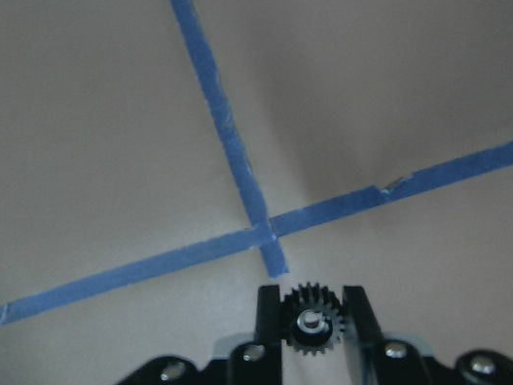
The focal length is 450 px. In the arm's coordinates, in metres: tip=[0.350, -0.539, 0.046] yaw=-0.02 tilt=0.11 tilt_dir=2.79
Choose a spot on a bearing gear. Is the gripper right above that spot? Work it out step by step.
Bearing gear: pixel (310, 327)
Spot straight below the gripper: (311, 317)
Gap right in the picture ~ -0.001 m
Gap up in the picture ~ -0.001 m
Picture right, in the arm's axes = (cos(yaw), sin(yaw)) = (cos(-0.02), sin(-0.02)) = (1.000, -0.020)
Picture up, in the arm's axes = (-sin(yaw), cos(yaw)) = (0.020, 1.000)
Move = gap right * picture right + gap up * picture up = -0.001 * (1.000, -0.020) + (-0.001) * (0.020, 1.000) = (-0.001, -0.001) m
Goal = tip + move = (0.350, -0.539) + (-0.001, -0.001) = (0.349, -0.540) m
Distance to move = sqrt((-0.001)**2 + (-0.001)**2) = 0.001 m
Lined up (within 0.02 m)? 0.001 < 0.02, so yes
